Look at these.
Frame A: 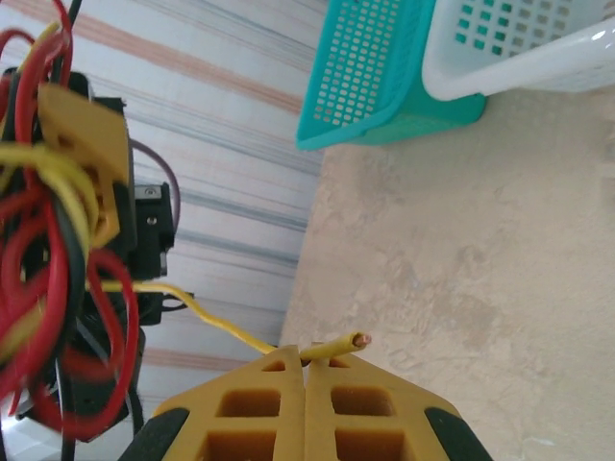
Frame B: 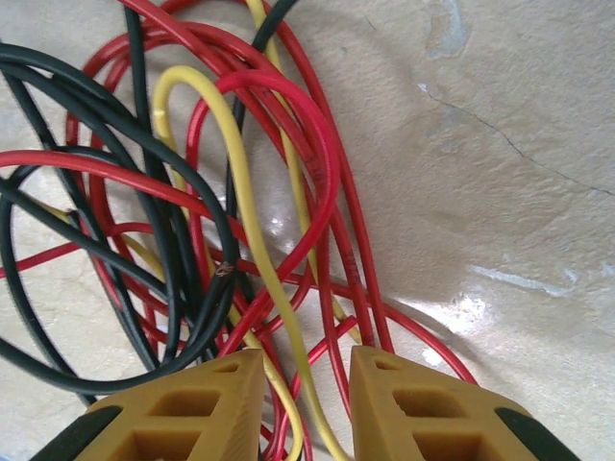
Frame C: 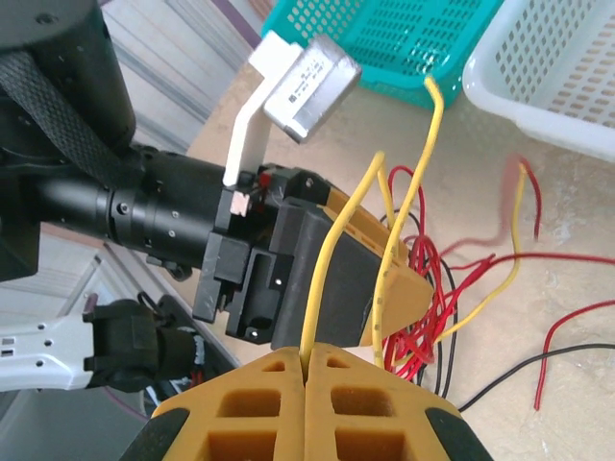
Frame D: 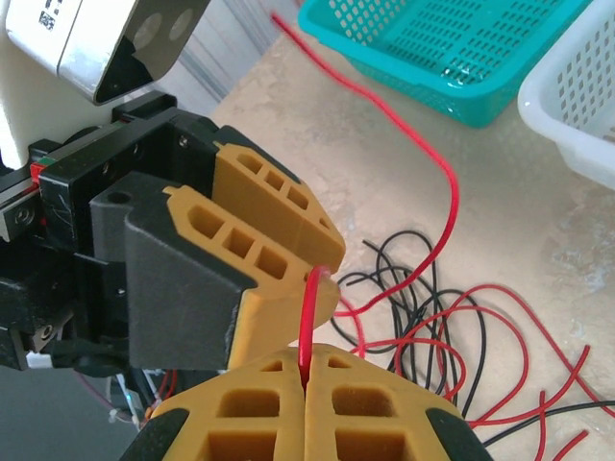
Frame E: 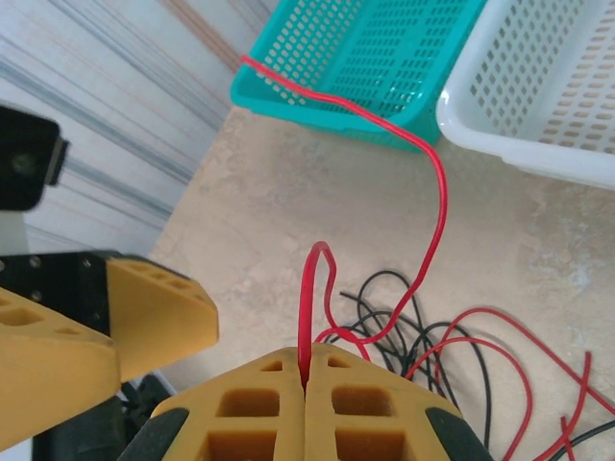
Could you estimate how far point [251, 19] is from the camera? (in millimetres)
687

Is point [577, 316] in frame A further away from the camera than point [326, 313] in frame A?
No.

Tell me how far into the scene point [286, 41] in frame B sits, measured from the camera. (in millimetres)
89

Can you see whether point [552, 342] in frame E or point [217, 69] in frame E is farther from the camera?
point [217, 69] in frame E

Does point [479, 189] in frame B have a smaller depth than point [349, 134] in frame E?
Yes.

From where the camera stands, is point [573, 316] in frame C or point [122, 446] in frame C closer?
point [573, 316] in frame C

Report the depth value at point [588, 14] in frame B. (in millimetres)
75

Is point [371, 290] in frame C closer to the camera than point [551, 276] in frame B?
No.

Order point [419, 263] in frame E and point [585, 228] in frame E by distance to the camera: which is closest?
point [585, 228] in frame E

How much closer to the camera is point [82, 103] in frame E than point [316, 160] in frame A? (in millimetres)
221

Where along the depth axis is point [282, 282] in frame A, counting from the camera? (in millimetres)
760

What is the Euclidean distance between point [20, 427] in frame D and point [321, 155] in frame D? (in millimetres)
573

